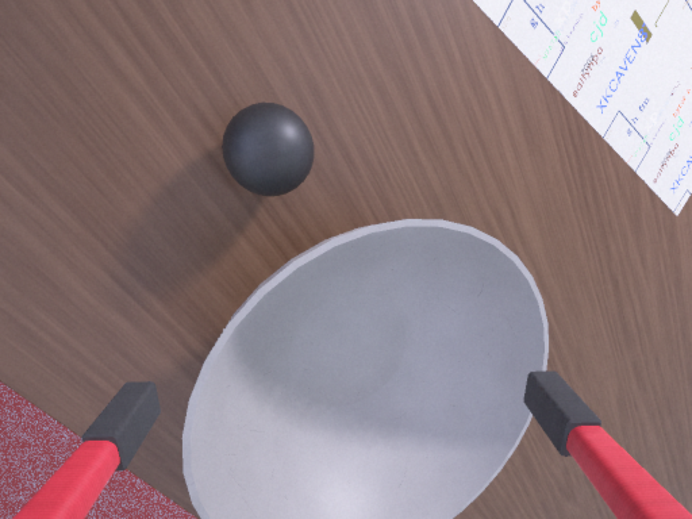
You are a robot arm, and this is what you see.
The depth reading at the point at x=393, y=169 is 215 mm.
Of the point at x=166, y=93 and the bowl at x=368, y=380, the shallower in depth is the point at x=166, y=93.
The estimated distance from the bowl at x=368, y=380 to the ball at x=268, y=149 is 161 mm.
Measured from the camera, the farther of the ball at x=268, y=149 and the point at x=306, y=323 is the point at x=306, y=323.
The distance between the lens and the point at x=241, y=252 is 197 mm.
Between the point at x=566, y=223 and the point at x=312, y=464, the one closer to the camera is the point at x=312, y=464.
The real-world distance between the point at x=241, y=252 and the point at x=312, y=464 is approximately 135 mm.
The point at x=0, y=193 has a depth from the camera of 155 mm.
